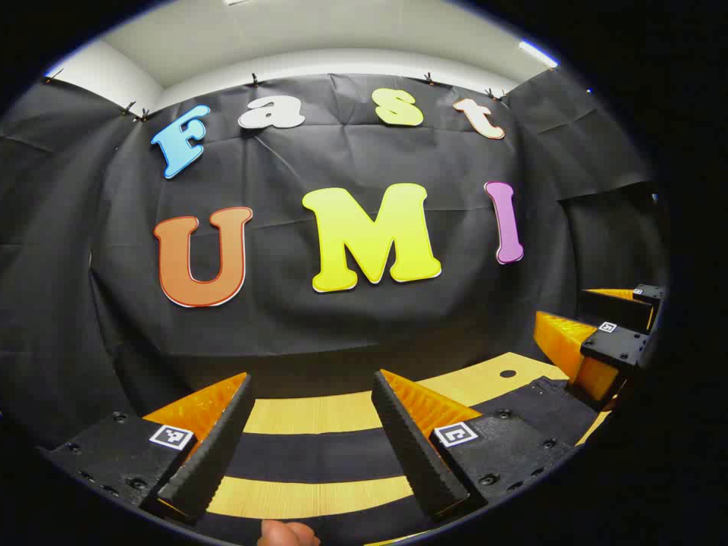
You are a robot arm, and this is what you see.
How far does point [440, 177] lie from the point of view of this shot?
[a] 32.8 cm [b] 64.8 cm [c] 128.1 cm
b
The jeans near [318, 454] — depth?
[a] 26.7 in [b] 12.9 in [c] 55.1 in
b
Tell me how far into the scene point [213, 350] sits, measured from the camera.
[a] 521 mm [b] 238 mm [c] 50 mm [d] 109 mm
a
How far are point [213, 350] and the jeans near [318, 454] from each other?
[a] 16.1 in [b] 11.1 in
a
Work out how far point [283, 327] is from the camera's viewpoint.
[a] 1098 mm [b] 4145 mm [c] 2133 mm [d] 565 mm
d
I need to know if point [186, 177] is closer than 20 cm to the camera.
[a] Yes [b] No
b
